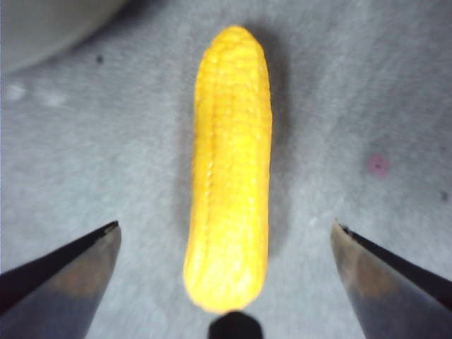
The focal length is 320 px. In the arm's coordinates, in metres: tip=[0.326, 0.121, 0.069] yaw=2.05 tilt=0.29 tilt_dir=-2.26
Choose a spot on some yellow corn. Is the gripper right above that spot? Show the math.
Yellow corn: pixel (224, 266)
Spot straight below the gripper: (237, 232)
Offset right in the image: about -0.004 m
Offset up in the image: about -0.015 m
Image right, in the arm's axes = (cos(yaw), sin(yaw)) = (cos(2.05), sin(2.05)) = (-0.461, 0.887)
Image up, in the arm's axes = (-sin(yaw), cos(yaw)) = (-0.887, -0.461)
Move = offset right * image right + offset up * image up = -0.004 * (-0.461, 0.887) + (-0.015) * (-0.887, -0.461) = (0.015, 0.003) m
Target = tip + move = (0.326, 0.121) + (0.015, 0.003) = (0.341, 0.124) m
Distance to move = sqrt(0.015^2 + 0.003^2) = 0.015 m
Lined up (within 0.02 m)? 0.015 < 0.02, so yes
